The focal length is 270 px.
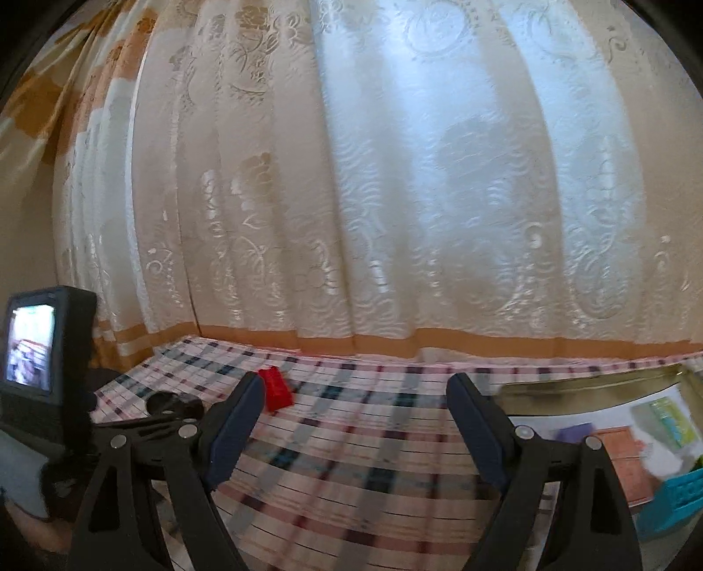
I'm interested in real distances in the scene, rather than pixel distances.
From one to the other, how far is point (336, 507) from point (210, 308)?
39.7cm

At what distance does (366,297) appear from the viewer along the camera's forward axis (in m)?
0.331

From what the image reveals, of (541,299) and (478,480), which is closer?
(478,480)

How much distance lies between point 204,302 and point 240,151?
0.269 meters

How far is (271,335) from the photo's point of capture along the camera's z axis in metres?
0.407

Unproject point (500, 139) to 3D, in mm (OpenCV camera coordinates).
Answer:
(158, -177, 222)

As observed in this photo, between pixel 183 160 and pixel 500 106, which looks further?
pixel 183 160

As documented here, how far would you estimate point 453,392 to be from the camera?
0.100 metres

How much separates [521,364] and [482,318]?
80 millimetres

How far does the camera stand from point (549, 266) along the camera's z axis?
250 millimetres

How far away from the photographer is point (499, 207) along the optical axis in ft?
0.839

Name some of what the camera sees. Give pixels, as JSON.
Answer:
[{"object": "tray", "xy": [589, 382]}]

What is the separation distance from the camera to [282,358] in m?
0.375

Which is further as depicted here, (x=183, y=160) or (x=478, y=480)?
(x=183, y=160)

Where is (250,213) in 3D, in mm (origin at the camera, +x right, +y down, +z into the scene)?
(-150, -128, 352)

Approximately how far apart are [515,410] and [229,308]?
42.8 cm

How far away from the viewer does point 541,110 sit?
191mm

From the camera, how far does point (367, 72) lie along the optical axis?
9.34 inches
